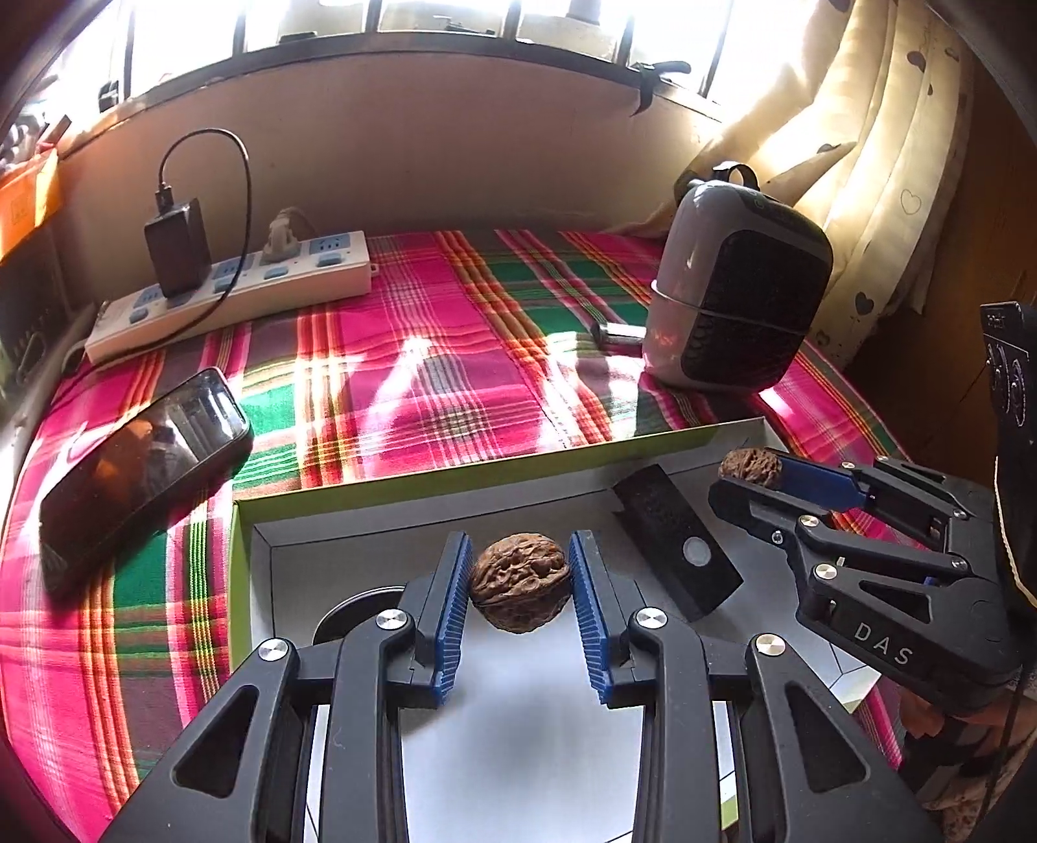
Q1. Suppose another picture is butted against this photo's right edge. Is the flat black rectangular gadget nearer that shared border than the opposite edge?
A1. yes

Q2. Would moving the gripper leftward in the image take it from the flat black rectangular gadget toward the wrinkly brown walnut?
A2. yes

